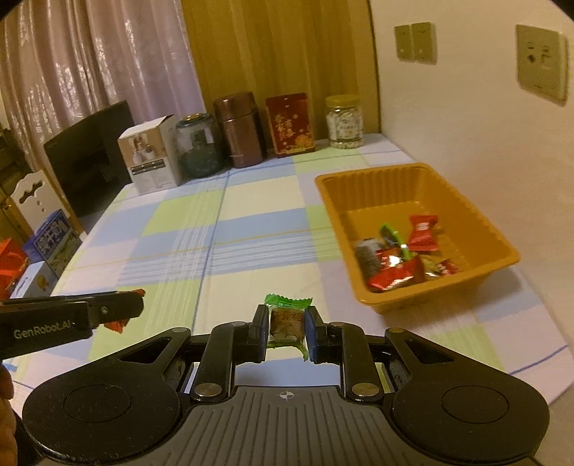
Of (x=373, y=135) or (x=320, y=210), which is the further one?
(x=373, y=135)

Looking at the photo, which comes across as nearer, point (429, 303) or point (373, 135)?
point (429, 303)

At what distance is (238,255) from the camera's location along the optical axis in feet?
1.37

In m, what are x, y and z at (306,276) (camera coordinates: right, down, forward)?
(0.028, 0.037, 0.357)

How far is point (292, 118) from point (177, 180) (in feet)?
1.13

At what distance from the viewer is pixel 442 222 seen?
375 millimetres

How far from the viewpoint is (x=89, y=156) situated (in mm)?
753

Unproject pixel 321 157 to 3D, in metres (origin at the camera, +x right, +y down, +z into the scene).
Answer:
(0.093, -0.230, 0.649)

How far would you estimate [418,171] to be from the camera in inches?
16.52

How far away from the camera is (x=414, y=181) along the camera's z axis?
0.43 meters

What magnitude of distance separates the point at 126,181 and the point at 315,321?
0.99m

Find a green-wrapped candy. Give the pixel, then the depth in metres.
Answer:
(287, 321), 0.130 metres

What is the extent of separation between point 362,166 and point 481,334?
1.487 ft

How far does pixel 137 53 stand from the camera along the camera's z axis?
3.575ft

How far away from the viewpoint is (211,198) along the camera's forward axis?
58.7cm

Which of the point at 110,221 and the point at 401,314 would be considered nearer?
the point at 401,314

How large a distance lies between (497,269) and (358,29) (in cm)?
69.9

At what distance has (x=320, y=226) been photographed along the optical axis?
436 millimetres
